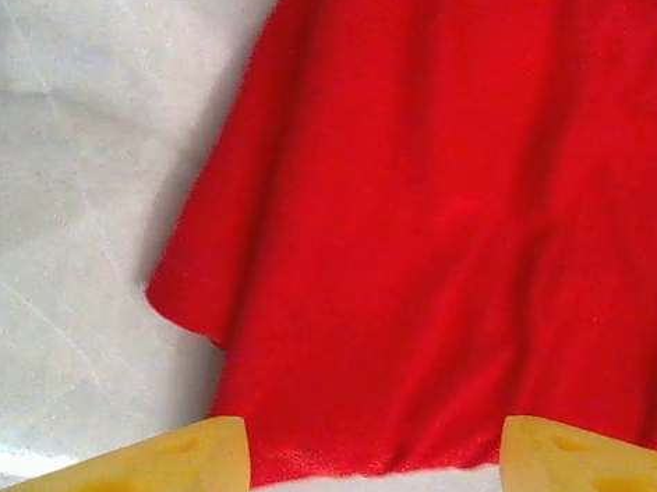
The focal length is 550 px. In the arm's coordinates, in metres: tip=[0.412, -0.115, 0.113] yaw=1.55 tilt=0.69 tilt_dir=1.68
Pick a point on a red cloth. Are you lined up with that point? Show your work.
Red cloth: pixel (435, 237)
Where the gripper would land if lowered straight down: (186, 283)
Error right in the image ≈ 0.086 m
Error up in the image ≈ -0.005 m, after correcting for the viewing angle (in raw pixels, the point is above the landing spot)
Image right, in the arm's axes = (cos(yaw), sin(yaw)) = (cos(1.55), sin(1.55)) = (0.021, 1.000)
Image up, in the arm's axes = (-sin(yaw), cos(yaw)) = (-1.000, 0.021)
Move = error right · image right + error up · image up = 0.086 · (0.021, 1.000) + (-0.005) · (-1.000, 0.021) = (0.007, 0.086) m
Goal = tip + move = (0.412, -0.115) + (0.007, 0.086) = (0.419, -0.029) m
Length of the move = √(0.007² + 0.086²) = 0.086 m
Lined up (within 0.02 m)? 0.086 ≥ 0.02, so no
